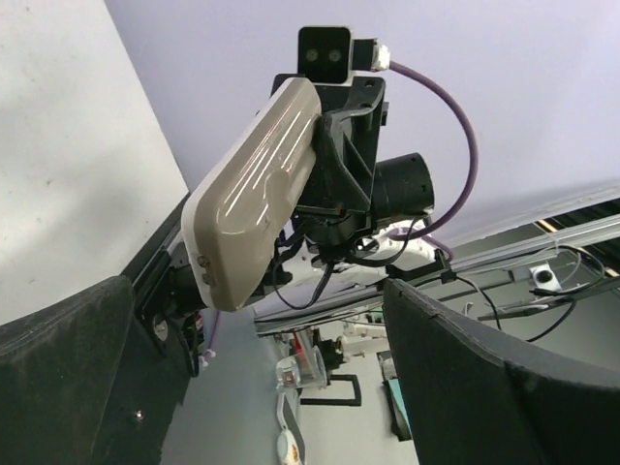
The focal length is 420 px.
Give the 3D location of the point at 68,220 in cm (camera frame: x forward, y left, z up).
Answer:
(37.7, 23.0, 1.2)

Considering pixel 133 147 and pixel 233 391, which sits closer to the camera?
pixel 133 147

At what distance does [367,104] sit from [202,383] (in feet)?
1.452

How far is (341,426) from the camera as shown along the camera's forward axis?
251.7 centimetres

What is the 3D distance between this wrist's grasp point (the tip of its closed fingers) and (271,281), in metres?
0.343

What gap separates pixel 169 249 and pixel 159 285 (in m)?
0.088

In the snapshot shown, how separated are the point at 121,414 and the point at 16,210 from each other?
7.99 inches

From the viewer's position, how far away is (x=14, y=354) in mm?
75

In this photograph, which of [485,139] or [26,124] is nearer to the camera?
[26,124]

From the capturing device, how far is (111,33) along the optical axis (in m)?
0.598

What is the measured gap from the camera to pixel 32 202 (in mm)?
338

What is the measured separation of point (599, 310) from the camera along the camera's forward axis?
3.320 m

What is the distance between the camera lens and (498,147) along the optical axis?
828 millimetres

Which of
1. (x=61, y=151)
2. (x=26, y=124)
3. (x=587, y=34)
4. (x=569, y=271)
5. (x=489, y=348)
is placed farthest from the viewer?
(x=569, y=271)

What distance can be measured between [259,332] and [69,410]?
80.8 centimetres

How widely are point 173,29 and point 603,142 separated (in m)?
0.815

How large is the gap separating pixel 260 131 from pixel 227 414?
1.771 feet

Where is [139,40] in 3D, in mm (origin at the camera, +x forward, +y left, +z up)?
(683, 289, 325)

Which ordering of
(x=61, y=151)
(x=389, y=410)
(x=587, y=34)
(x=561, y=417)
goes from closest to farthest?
(x=561, y=417)
(x=61, y=151)
(x=587, y=34)
(x=389, y=410)

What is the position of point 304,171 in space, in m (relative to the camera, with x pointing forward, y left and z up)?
(0.200, 0.003, 0.029)

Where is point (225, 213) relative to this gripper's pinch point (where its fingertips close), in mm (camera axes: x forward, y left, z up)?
(-14, 8, 25)

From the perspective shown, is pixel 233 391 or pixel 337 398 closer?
pixel 233 391

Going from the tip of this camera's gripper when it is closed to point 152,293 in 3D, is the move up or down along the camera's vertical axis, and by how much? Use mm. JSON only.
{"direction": "down", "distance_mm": 53}

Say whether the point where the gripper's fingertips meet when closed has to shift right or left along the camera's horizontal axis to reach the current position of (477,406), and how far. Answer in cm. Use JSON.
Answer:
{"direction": "right", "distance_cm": 5.1}

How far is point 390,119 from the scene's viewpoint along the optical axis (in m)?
0.777

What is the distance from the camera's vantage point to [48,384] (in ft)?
0.286

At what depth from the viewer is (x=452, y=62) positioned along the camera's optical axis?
74.7 cm
